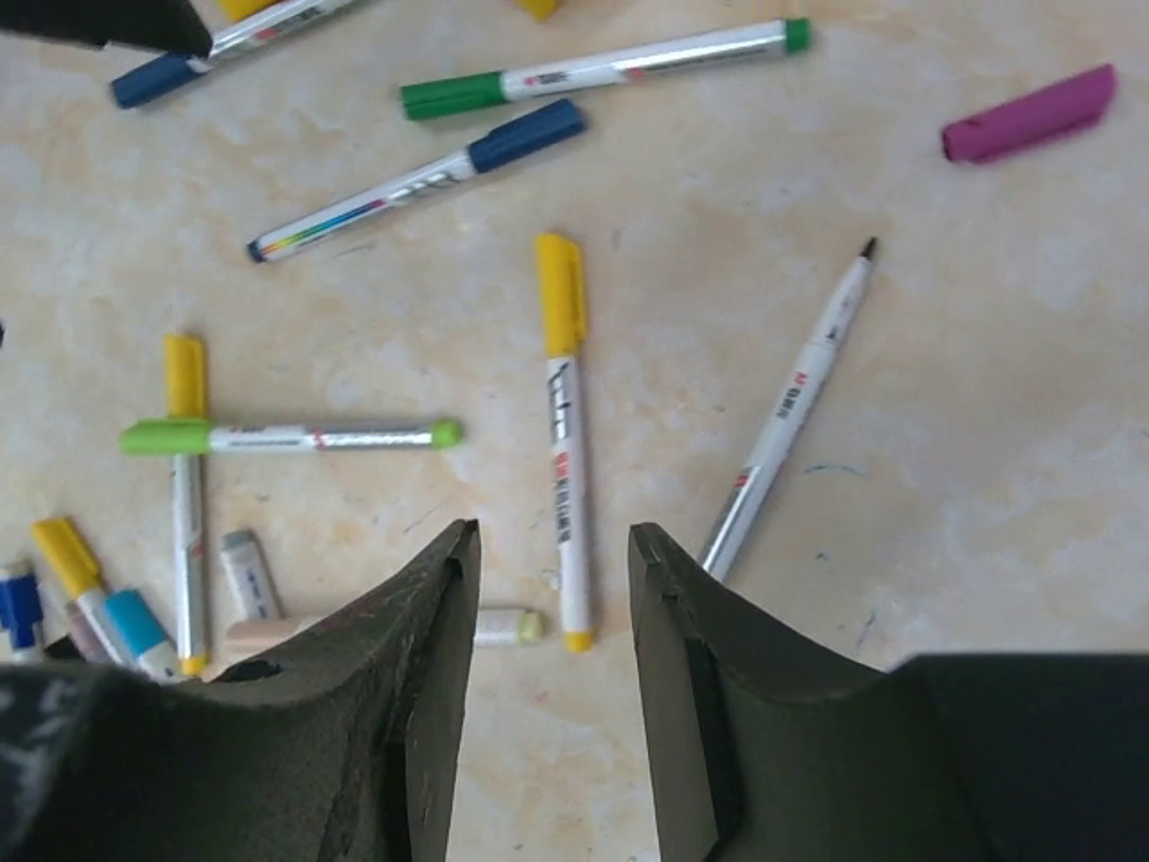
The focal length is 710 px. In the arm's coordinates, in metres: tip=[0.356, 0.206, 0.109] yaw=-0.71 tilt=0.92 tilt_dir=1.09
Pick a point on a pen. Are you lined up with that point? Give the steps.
Pen: at (552, 124)
Going straight down, the gripper lands at: (639, 500)
Gap right in the picture ≈ -0.027 m
Gap up in the picture ≈ 0.125 m
Picture right, in the arm's axes = (cos(yaw), sin(yaw)) = (cos(-0.71), sin(-0.71)) = (0.758, -0.652)
Picture up, in the arm's axes = (-sin(yaw), cos(yaw)) = (0.652, 0.758)
Move = gap right * picture right + gap up * picture up = -0.027 * (0.758, -0.652) + 0.125 * (0.652, 0.758) = (0.061, 0.112) m
Goal = tip + move = (0.356, 0.206) + (0.061, 0.112) = (0.417, 0.318) m
Length of the move = sqrt(0.061^2 + 0.112^2) = 0.128 m
Lined up (within 0.02 m)? 0.128 >= 0.02, so no
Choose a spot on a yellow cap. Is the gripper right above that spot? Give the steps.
Yellow cap: at (561, 259)
Going straight down, the gripper lands at: (639, 500)
Gap right in the picture ≈ -0.025 m
Gap up in the picture ≈ 0.080 m
Picture right, in the arm's axes = (cos(yaw), sin(yaw)) = (cos(-0.71), sin(-0.71)) = (0.758, -0.652)
Picture up, in the arm's axes = (-sin(yaw), cos(yaw)) = (0.652, 0.758)
Move = gap right * picture right + gap up * picture up = -0.025 * (0.758, -0.652) + 0.080 * (0.652, 0.758) = (0.033, 0.077) m
Goal = tip + move = (0.356, 0.206) + (0.033, 0.077) = (0.389, 0.283) m
Length of the move = sqrt(0.033^2 + 0.077^2) = 0.084 m
Lined up (within 0.02 m)? 0.084 >= 0.02, so no
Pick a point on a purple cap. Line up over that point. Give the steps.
Purple cap: at (1070, 106)
Going straight down, the gripper lands at: (639, 500)
Gap right in the picture ≈ 0.122 m
Gap up in the picture ≈ 0.111 m
Picture right, in the arm's axes = (cos(yaw), sin(yaw)) = (cos(-0.71), sin(-0.71)) = (0.758, -0.652)
Picture up, in the arm's axes = (-sin(yaw), cos(yaw)) = (0.652, 0.758)
Move = gap right * picture right + gap up * picture up = 0.122 * (0.758, -0.652) + 0.111 * (0.652, 0.758) = (0.165, 0.005) m
Goal = tip + move = (0.356, 0.206) + (0.165, 0.005) = (0.521, 0.211) m
Length of the move = sqrt(0.165^2 + 0.005^2) = 0.165 m
Already lined up (within 0.02 m)? 0.165 >= 0.02, so no
